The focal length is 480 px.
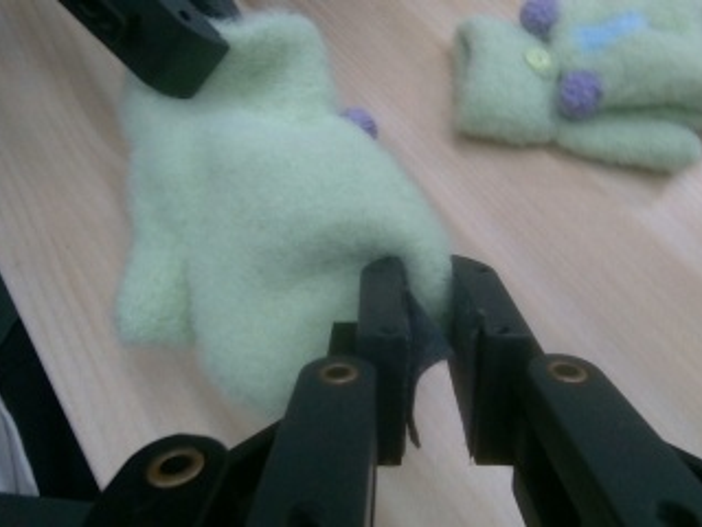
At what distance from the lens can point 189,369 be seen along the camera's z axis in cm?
14.7

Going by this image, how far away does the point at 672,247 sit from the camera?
16.4 centimetres

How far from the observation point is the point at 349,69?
200mm

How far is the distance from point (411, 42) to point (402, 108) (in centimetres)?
3.8

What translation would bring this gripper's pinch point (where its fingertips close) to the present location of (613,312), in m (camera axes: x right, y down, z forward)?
(0.072, 0.010, 0.042)

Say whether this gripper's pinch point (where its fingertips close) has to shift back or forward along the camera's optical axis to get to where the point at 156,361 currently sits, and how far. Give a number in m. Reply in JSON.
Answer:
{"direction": "forward", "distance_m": 0.037}

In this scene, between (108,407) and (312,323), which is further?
(108,407)

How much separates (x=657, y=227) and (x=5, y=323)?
0.301 meters

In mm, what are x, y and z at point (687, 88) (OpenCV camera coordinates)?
(120, -62, 161)

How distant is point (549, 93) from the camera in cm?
17.5

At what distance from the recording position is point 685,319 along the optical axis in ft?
0.500

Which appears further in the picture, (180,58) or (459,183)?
(459,183)

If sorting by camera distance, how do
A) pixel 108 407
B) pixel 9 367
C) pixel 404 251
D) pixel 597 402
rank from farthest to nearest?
pixel 9 367 → pixel 108 407 → pixel 404 251 → pixel 597 402

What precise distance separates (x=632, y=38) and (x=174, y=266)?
0.566ft

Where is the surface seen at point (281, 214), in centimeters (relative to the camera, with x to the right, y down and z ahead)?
(-1.3, -0.9, 9.0)

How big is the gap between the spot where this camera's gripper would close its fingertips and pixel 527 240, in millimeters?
73

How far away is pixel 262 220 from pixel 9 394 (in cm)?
22.1

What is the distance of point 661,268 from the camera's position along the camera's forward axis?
16.0cm

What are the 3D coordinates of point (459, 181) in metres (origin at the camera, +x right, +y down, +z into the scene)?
(0.041, -0.031, 0.176)

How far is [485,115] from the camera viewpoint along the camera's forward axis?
171 millimetres

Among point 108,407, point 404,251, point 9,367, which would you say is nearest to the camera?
point 404,251

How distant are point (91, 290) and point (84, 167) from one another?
0.050m

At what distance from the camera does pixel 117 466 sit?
0.136m

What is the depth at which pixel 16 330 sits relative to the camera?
0.249m

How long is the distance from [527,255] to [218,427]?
0.373 ft

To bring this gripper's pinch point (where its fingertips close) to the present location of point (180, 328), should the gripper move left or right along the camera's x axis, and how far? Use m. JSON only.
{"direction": "left", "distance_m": 0.055}

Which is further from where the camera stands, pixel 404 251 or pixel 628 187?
pixel 628 187
